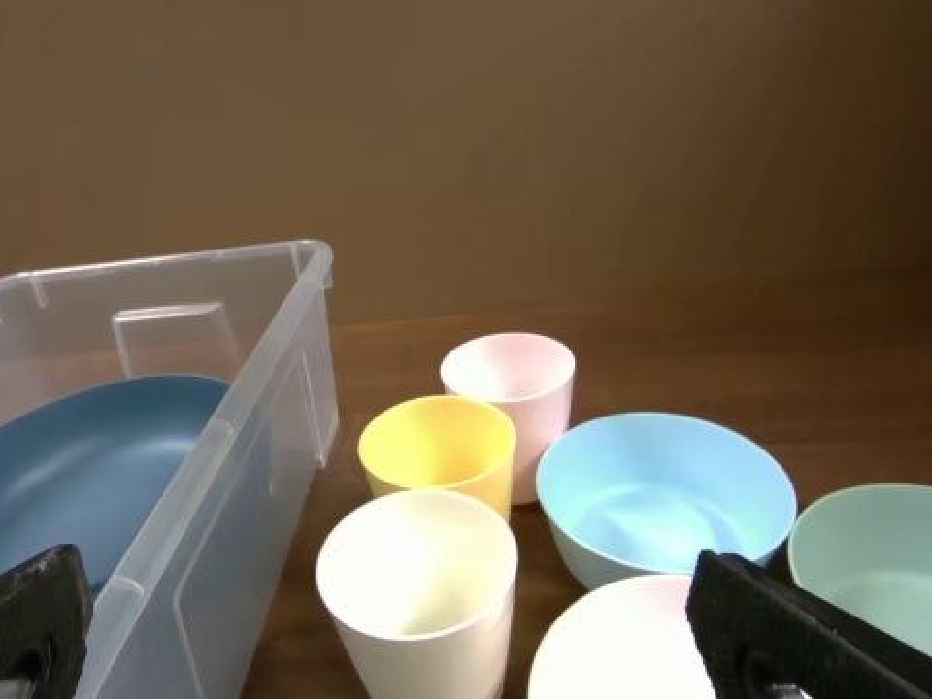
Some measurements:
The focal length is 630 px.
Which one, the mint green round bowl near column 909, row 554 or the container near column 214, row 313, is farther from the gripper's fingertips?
container
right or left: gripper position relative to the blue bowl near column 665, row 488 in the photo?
left
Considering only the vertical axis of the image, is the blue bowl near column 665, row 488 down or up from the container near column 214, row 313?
down
